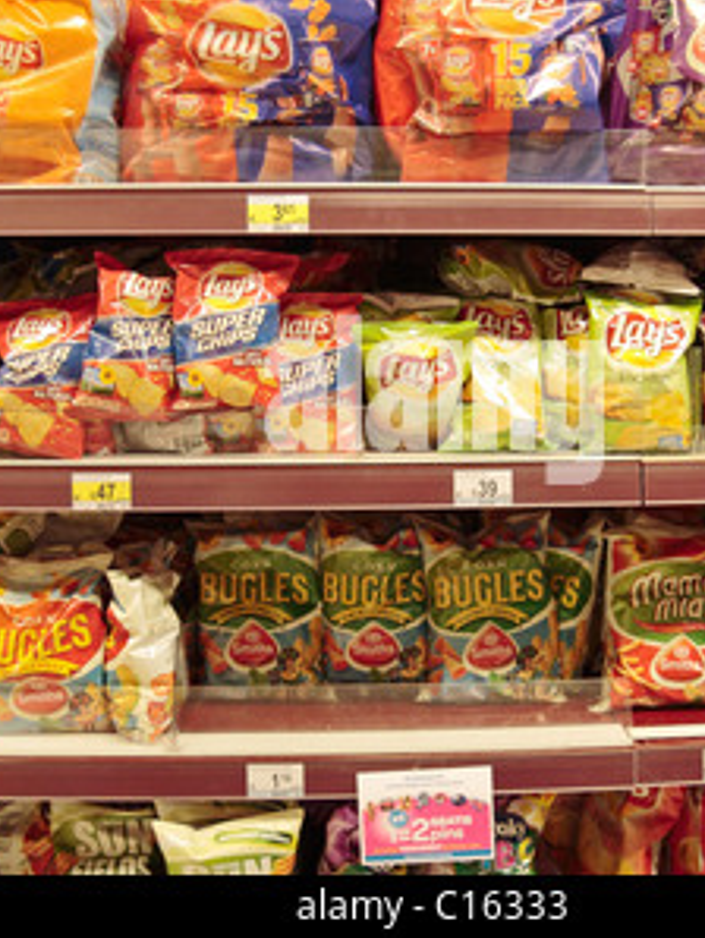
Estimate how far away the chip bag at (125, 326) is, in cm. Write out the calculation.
Edges: (140, 270), (119, 420)
Physical span ≈ 24.4 cm
Span in the image = √((140 − 119)² + (420 − 270)²) = 151 px
Focal length ≈ 1000 px
Depth = focal length × physical span ÷ span in the image = 1000 × 24.4 ÷ 151 = 161.6 cm
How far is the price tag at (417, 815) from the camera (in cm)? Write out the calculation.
Edges: (358, 815), (493, 815)
Physical span ≈ 22.0 cm
Span in the image = 493 − 358 = 135 px
Depth = focal length × physical span ÷ span in the image = 1000 × 22.0 ÷ 135 = 163.0 cm
